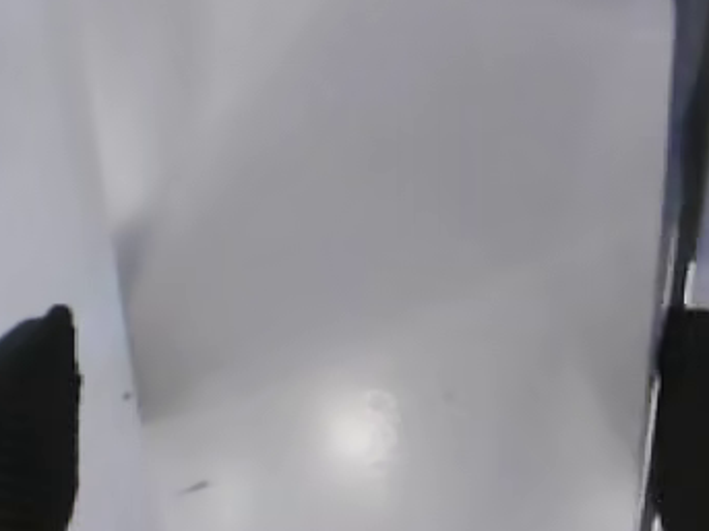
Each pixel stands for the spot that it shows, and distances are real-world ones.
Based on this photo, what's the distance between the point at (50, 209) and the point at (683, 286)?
roughly 9.7 cm
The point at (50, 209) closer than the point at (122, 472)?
yes
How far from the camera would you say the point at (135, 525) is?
roughly 19.3 cm
